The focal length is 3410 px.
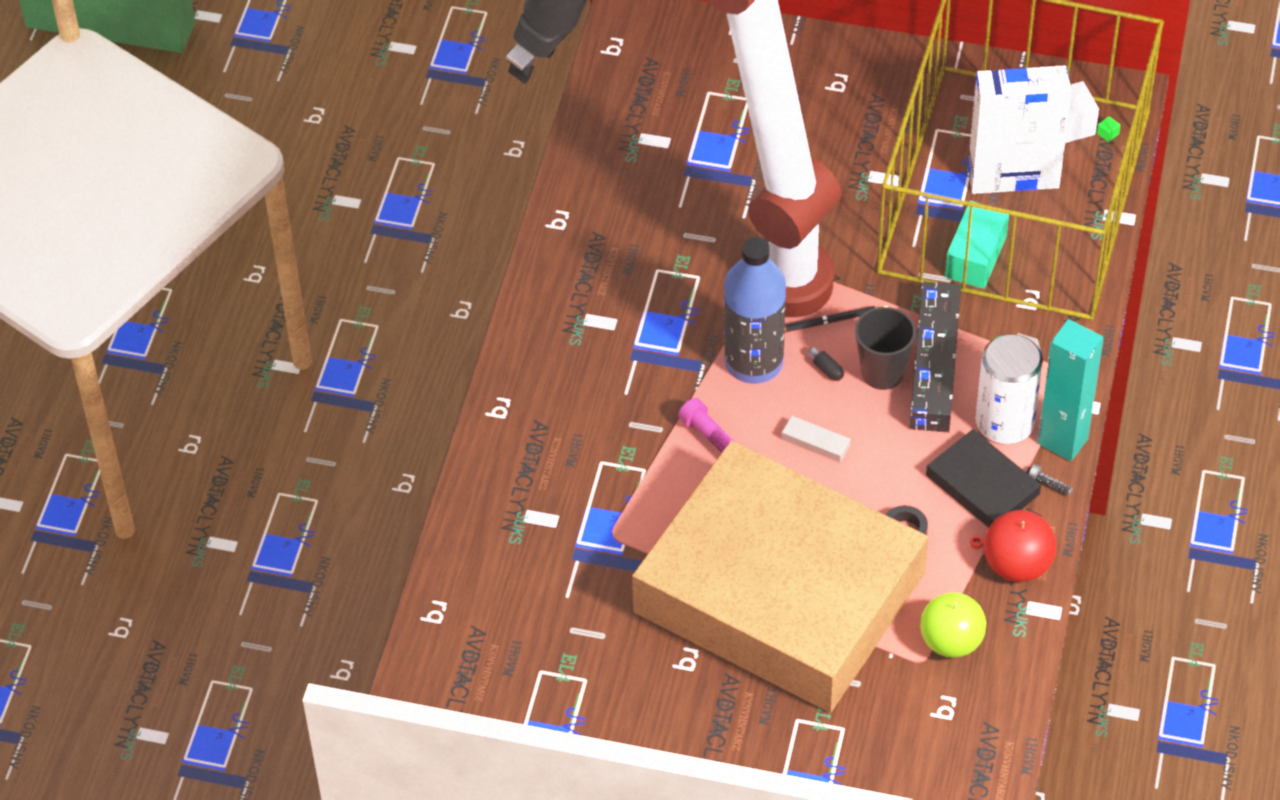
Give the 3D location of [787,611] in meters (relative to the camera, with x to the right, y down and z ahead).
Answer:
(0.154, 0.221, 3.569)

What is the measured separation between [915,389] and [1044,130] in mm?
361

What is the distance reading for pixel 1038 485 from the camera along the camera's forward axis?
372.0cm

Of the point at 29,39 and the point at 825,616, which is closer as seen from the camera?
the point at 825,616

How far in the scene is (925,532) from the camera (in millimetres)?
3689

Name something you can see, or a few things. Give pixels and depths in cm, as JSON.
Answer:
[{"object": "bottle", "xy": [754, 315], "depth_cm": 373.2}, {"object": "box", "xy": [982, 478], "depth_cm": 372.7}]

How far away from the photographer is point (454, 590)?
368.2 centimetres

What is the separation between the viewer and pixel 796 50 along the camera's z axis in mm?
4133

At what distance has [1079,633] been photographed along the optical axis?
15.556ft

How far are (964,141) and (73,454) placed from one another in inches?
61.46

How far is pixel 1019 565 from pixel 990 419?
0.649 ft

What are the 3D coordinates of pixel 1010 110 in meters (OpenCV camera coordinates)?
(0.422, -0.330, 3.879)

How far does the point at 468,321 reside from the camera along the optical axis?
5.083 m

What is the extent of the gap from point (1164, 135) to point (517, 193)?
133.2cm

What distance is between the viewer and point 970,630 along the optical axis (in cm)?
357.4

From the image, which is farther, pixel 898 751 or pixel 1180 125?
pixel 1180 125

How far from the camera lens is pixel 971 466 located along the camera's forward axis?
3737 millimetres

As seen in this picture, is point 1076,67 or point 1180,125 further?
point 1180,125
